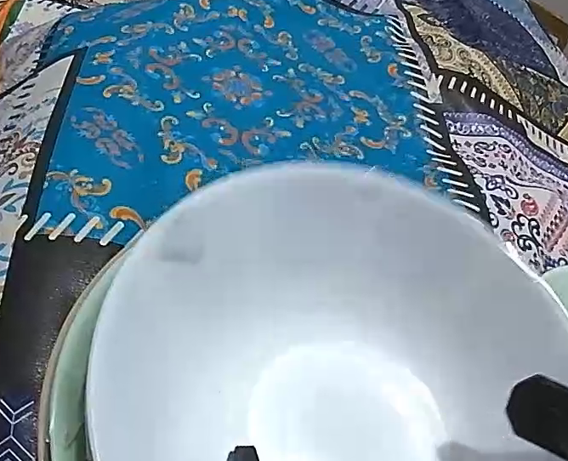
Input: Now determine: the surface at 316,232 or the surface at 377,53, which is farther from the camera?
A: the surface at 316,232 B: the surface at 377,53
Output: B
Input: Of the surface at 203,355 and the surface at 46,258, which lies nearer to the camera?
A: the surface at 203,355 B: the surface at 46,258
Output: A
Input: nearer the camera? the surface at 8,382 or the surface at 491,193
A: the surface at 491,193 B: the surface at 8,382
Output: B
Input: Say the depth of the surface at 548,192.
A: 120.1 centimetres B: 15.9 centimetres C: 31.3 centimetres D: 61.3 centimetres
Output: C
